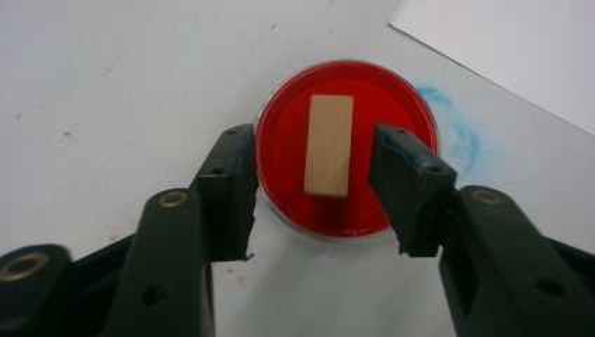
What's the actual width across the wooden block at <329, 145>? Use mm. About 14 mm.
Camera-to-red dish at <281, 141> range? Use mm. About 131 mm.
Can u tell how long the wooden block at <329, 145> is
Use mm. About 35 mm.
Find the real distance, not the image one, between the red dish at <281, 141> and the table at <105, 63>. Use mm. About 111 mm.
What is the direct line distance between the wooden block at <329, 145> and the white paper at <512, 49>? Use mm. About 108 mm.
